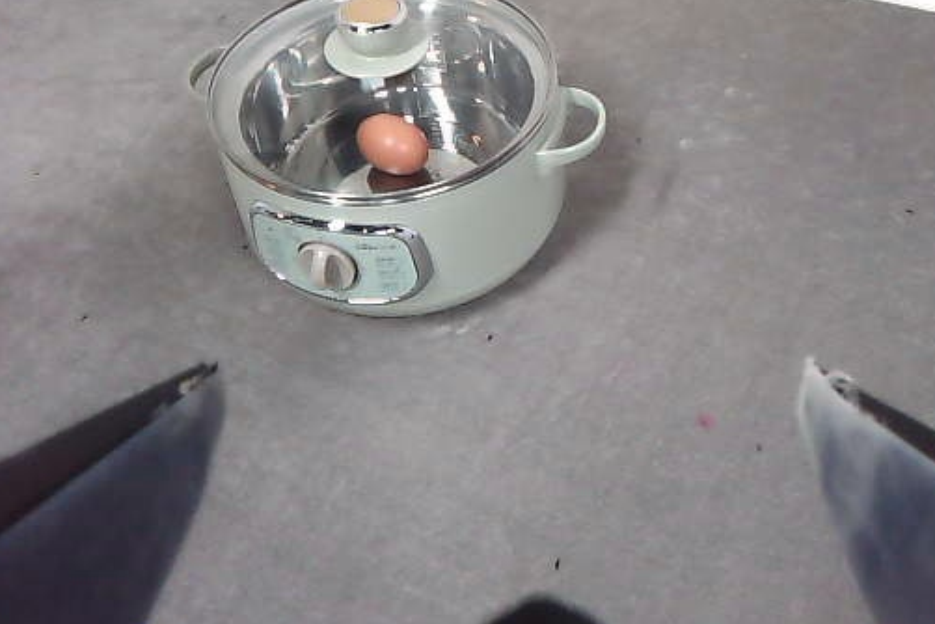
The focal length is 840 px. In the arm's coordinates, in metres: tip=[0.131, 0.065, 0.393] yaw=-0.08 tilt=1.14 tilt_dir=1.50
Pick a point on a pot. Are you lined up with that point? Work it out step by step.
Pot: at (349, 40)
Where the gripper would land if lowered vertically: below the picture
Offset right in the picture ≈ -0.119 m
Offset up in the picture ≈ 0.385 m
Picture right, in the arm's axes = (cos(yaw), sin(yaw)) = (cos(-0.08), sin(-0.08)) = (0.997, -0.080)
Picture up, in the arm's axes = (-sin(yaw), cos(yaw)) = (0.080, 0.997)
Move = offset right × picture right + offset up × picture up = -0.119 × (0.997, -0.080) + 0.385 × (0.080, 0.997) = (-0.088, 0.393) m
Target = tip + move = (0.131, 0.065) + (-0.088, 0.393) = (0.043, 0.458) m
Length of the move = √((-0.088)² + 0.393²) = 0.403 m
Lined up (within 0.02 m)? 0.403 ≥ 0.02, so no
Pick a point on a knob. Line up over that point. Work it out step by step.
Knob: at (332, 269)
Where the gripper would land if lowered vertically: below the picture
Offset right in the picture ≈ -0.126 m
Offset up in the picture ≈ 0.272 m
Picture right, in the arm's axes = (cos(yaw), sin(yaw)) = (cos(-0.08), sin(-0.08)) = (0.997, -0.080)
Picture up, in the arm's axes = (-sin(yaw), cos(yaw)) = (0.080, 0.997)
Move = offset right × picture right + offset up × picture up = -0.126 × (0.997, -0.080) + 0.272 × (0.080, 0.997) = (-0.104, 0.281) m
Target = tip + move = (0.131, 0.065) + (-0.104, 0.281) = (0.027, 0.346) m
Length of the move = √((-0.104)² + 0.281²) = 0.300 m
Lined up already (within 0.02 m)? 0.300 ≥ 0.02, so no
